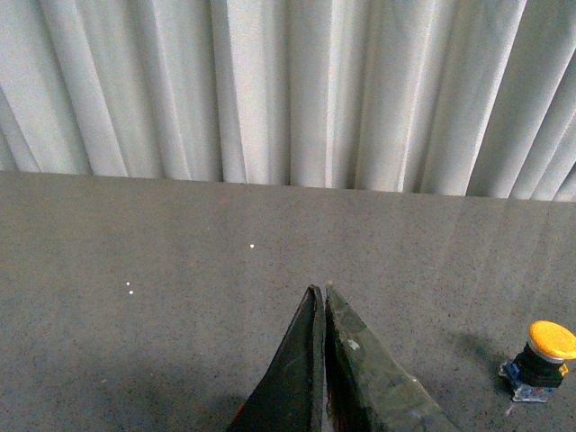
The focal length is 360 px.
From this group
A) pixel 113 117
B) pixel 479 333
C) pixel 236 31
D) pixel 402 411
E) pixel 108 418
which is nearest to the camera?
pixel 402 411

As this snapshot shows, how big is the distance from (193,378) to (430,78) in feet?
1.823

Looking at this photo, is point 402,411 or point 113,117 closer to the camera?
point 402,411

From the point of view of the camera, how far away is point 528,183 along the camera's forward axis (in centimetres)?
64.8

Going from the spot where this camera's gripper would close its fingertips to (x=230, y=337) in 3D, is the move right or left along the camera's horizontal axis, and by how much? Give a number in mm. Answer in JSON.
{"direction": "left", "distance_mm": 70}

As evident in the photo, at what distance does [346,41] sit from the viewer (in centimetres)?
56.5

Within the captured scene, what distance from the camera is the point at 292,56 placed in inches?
22.72

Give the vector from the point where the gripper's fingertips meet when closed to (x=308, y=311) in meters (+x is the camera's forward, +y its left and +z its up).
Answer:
(-0.017, 0.004, 0.000)

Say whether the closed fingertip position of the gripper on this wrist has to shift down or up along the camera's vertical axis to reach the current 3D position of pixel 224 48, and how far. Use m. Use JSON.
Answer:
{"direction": "up", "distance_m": 0.291}

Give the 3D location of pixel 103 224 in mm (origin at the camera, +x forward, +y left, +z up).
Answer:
(582, 301, -5)

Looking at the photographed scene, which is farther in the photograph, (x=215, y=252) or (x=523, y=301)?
(x=215, y=252)

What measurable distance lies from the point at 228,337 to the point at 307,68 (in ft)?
1.395

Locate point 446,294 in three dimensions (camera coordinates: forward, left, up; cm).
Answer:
(44.3, -19.7, -9.1)

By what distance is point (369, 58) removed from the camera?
1.880 ft

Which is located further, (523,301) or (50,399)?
(523,301)

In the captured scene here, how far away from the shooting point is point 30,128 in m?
0.663

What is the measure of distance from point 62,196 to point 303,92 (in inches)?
19.12

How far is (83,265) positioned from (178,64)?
35.3 cm

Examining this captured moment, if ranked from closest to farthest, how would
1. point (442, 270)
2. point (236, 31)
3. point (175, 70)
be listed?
point (442, 270), point (236, 31), point (175, 70)

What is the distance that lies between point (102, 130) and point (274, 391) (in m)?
0.717

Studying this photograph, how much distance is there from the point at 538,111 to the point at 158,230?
62.9 cm

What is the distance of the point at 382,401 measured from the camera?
0.059m

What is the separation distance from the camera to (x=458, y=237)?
0.556 metres

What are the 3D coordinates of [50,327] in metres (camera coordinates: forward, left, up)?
(0.398, 0.265, -0.118)

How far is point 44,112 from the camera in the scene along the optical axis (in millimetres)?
655

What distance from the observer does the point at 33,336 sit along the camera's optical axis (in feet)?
1.268

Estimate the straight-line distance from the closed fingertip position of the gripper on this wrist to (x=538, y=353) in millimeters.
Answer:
293
